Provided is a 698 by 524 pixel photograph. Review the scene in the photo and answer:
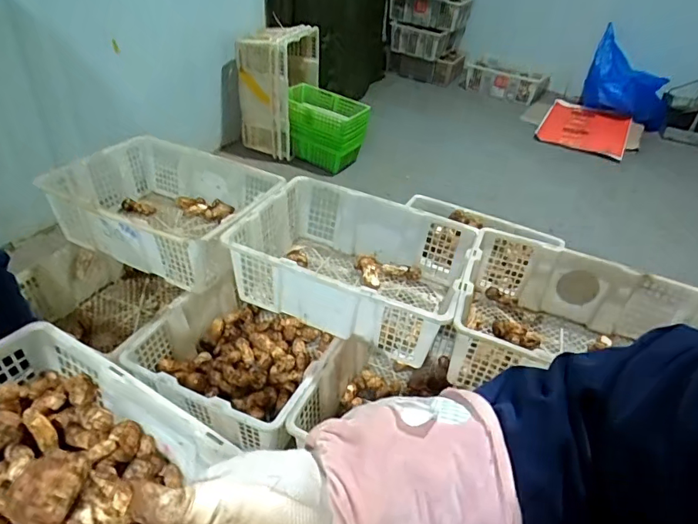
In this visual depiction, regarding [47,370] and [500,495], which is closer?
[500,495]

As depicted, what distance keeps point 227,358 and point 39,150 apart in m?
0.82

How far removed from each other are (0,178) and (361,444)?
1442 millimetres

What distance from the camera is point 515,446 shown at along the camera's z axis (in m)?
0.33

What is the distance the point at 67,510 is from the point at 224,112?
2.02 metres

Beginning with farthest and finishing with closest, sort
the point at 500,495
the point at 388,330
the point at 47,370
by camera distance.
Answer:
the point at 388,330, the point at 47,370, the point at 500,495

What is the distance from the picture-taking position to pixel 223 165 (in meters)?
1.28

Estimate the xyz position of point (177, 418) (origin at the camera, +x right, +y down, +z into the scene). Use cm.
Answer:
(-20.5, 18.7, 56.1)

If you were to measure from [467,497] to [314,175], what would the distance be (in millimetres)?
2029

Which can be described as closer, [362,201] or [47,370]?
[47,370]

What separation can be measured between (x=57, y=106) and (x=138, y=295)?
0.55m

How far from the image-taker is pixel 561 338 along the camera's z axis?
103.5 cm

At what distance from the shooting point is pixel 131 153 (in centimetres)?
133.5

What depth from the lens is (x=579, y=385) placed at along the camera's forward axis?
13.26 inches

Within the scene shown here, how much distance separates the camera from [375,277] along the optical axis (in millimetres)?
1119

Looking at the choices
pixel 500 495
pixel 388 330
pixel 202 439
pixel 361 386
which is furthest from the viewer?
pixel 361 386

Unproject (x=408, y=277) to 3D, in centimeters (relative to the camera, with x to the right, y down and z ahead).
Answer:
(14.6, 3.8, 116.4)

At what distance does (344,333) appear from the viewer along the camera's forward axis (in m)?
0.97

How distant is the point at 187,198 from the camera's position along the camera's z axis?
1.35m

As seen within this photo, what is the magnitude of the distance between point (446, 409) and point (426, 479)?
0.06 meters

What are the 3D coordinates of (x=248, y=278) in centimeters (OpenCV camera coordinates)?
(-21.4, 3.4, 100.0)

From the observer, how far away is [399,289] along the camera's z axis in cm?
113.7

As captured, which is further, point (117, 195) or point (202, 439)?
point (117, 195)
